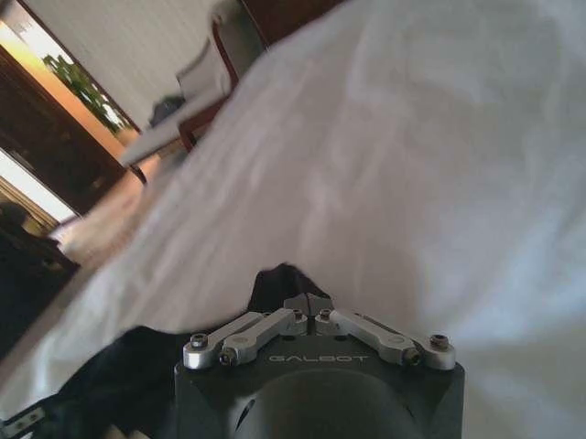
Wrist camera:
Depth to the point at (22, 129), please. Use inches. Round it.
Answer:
156 inches
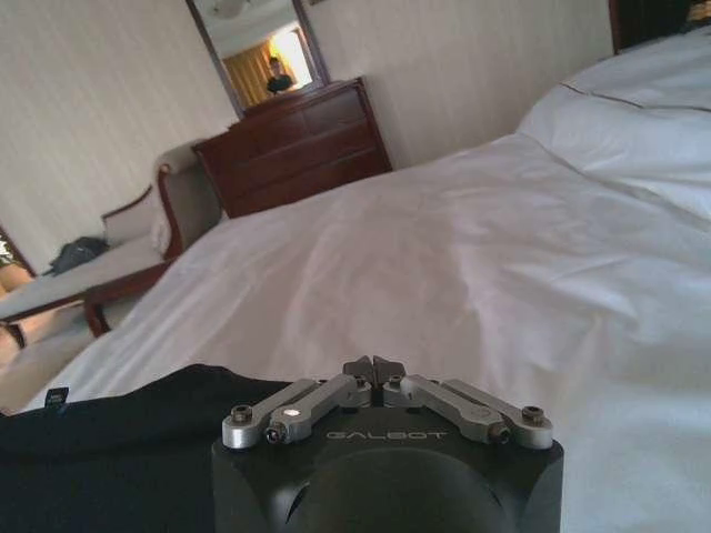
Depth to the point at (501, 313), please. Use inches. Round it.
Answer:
19 inches
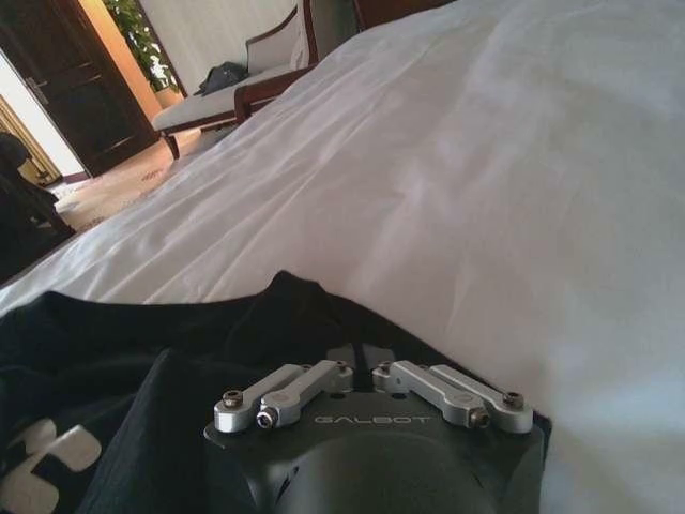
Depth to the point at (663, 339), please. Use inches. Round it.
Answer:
7 inches
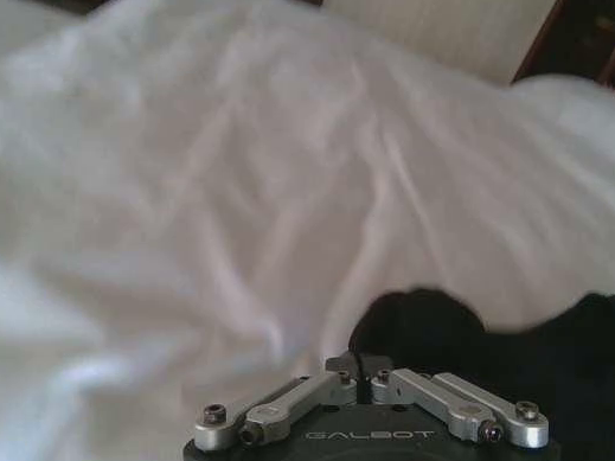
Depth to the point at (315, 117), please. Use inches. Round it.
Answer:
22 inches
